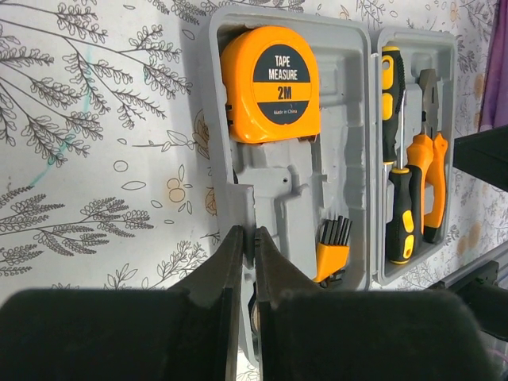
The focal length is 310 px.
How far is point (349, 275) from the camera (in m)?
0.247
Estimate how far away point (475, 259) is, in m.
0.448
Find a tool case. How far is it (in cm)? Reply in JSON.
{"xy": [286, 186], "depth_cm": 19.1}
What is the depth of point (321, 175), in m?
0.211
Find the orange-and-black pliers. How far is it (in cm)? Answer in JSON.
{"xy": [427, 150], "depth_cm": 26.0}
